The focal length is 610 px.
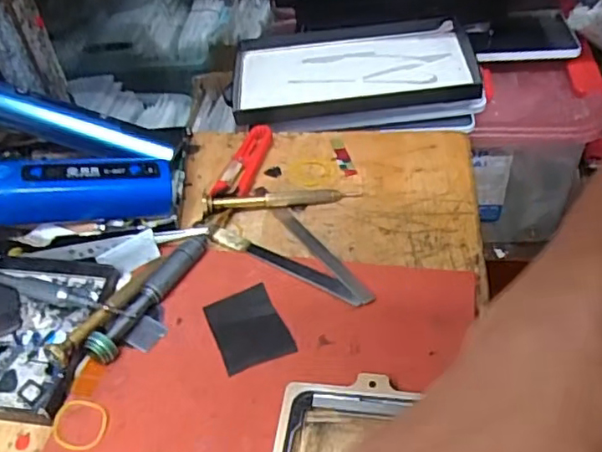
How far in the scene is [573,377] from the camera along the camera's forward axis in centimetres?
19.5

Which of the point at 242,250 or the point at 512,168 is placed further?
the point at 512,168

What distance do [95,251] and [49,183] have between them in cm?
4.9

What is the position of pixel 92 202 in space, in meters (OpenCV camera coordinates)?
(-0.129, -0.014, 0.380)

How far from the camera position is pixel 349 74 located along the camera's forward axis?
0.498 metres

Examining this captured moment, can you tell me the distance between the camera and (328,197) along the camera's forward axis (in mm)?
410

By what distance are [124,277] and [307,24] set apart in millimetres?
276

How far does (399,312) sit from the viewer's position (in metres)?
0.337

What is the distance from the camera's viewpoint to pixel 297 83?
1.631 feet

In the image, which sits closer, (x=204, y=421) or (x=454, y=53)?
(x=204, y=421)

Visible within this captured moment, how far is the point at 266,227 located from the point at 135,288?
0.094 metres

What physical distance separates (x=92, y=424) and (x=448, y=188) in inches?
10.29

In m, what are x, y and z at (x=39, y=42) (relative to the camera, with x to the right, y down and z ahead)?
(-0.177, -0.124, 0.415)

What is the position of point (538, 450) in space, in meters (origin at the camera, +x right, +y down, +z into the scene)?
(0.065, 0.062, 0.168)

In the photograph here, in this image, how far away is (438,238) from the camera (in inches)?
14.97

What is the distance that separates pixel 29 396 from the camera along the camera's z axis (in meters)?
0.323

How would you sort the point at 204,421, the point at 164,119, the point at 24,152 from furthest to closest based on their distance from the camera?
the point at 164,119 > the point at 24,152 > the point at 204,421

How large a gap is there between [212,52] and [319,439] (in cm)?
52.7

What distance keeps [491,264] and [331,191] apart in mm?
260

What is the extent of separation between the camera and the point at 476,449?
17.2 cm

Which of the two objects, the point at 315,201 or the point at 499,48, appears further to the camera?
the point at 499,48

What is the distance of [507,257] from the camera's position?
0.602m

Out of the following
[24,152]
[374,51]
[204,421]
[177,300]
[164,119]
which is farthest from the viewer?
[164,119]
